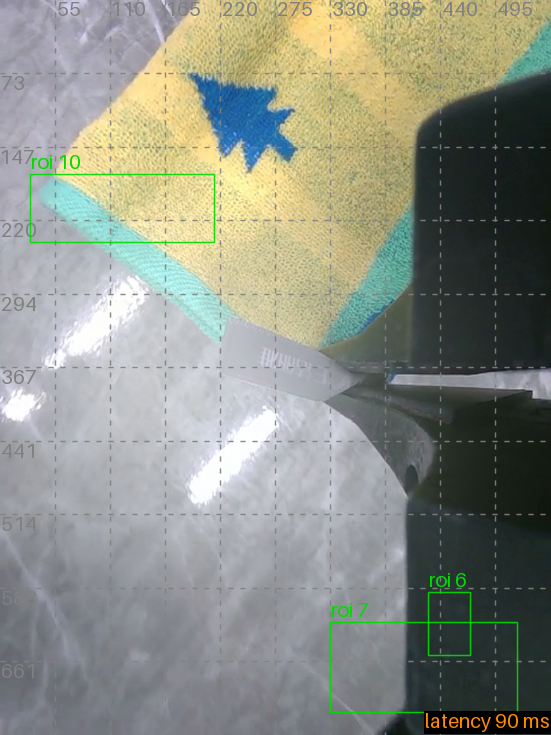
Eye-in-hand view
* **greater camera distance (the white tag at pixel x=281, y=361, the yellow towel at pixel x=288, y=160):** The yellow towel.
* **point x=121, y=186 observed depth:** 14.5 centimeters.
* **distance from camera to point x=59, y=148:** 15.3 centimeters.
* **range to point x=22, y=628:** 16.9 centimeters.
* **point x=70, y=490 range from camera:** 16.6 centimeters.
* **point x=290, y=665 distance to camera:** 18.6 centimeters.
